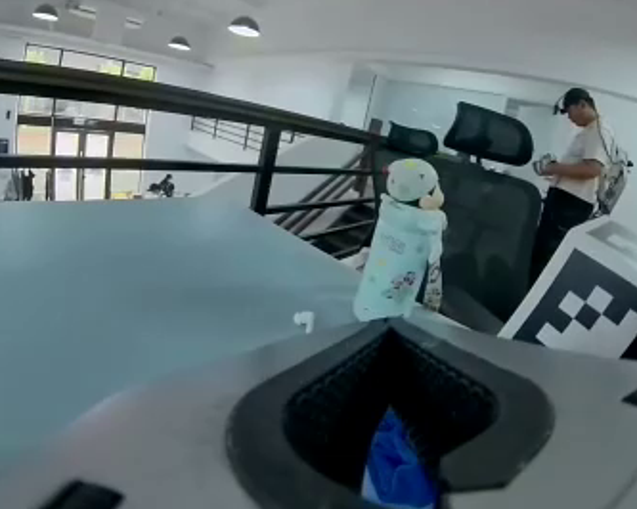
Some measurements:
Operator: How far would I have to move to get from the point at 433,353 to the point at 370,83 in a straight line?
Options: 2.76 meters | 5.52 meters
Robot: 5.52 meters
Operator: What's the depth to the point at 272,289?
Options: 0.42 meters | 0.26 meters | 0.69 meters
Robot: 0.42 meters
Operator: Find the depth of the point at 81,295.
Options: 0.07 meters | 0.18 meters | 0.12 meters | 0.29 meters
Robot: 0.29 meters
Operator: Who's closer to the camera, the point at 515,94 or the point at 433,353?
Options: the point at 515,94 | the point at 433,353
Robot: the point at 433,353
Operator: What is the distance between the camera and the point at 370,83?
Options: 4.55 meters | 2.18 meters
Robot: 4.55 meters
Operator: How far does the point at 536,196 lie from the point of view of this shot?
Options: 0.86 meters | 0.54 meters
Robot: 0.86 meters
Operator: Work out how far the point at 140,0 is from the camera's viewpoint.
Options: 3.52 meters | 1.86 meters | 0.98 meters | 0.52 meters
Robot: 3.52 meters
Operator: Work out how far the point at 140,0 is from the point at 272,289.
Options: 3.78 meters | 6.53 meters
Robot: 6.53 meters
